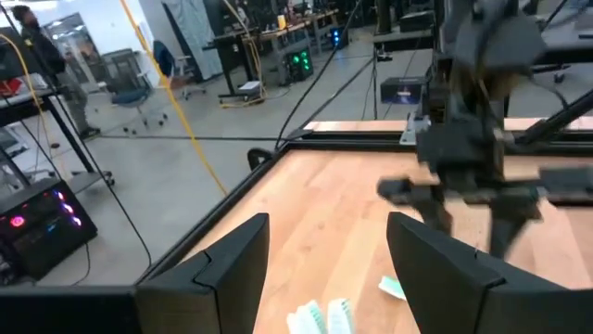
distance from camera to the surface at (157, 31)? (Unit: feet)
18.1ft
Find the depth of the surface at (270, 117). (Unit: feet)
12.3ft
Camera distance of the surface at (199, 90)? (Unit: feet)
18.8ft
At what distance from the camera does the surface at (241, 36) appear? (Unit: feet)
14.7ft
